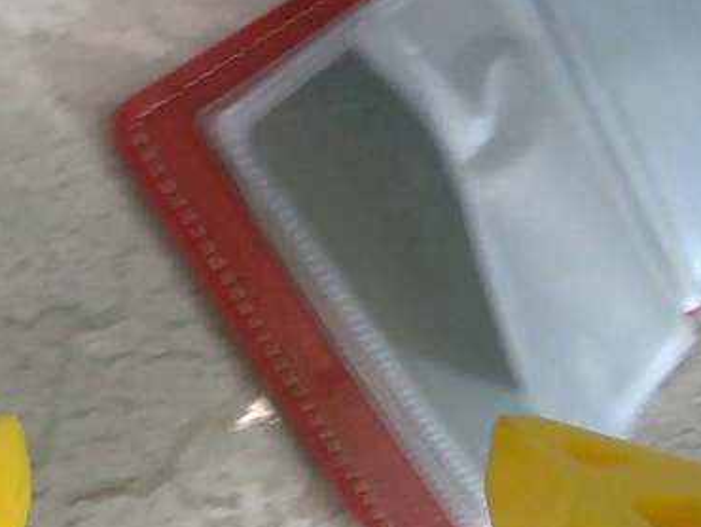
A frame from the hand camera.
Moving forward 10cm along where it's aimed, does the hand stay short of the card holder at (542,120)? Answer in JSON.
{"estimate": false}
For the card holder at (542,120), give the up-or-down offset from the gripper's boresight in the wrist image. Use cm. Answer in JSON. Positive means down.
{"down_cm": -2.0}
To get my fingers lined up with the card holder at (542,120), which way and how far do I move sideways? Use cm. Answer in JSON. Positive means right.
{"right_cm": 5.6}
